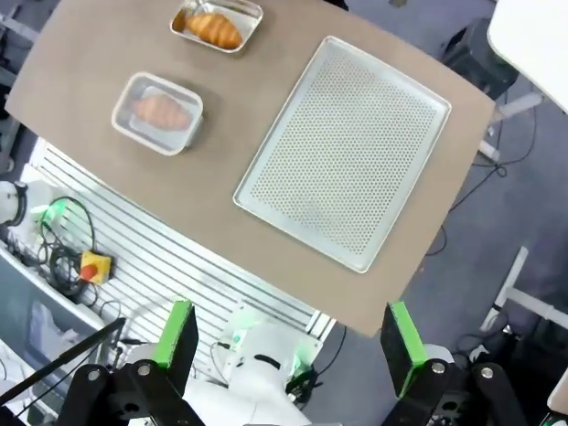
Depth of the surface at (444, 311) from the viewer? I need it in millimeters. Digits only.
1513
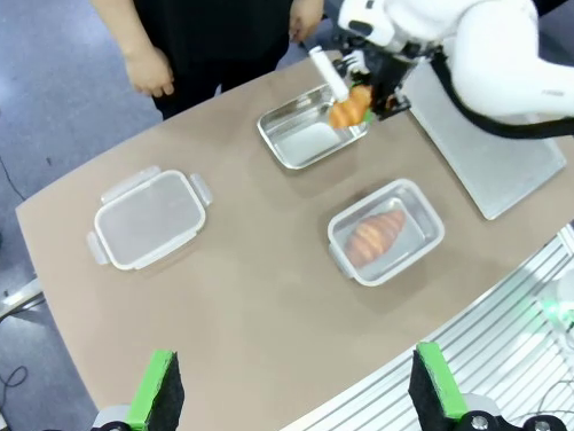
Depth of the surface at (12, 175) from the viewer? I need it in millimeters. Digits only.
1649
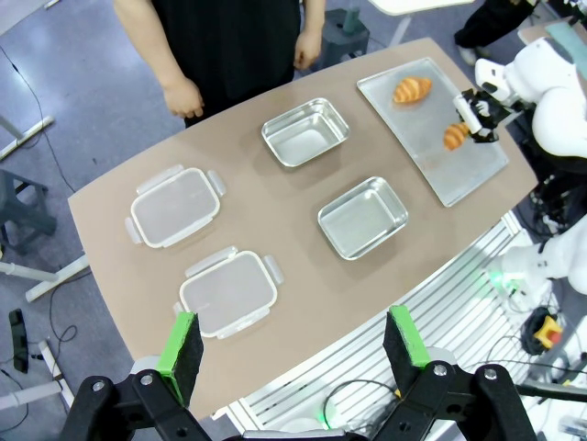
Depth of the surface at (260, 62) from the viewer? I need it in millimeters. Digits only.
785
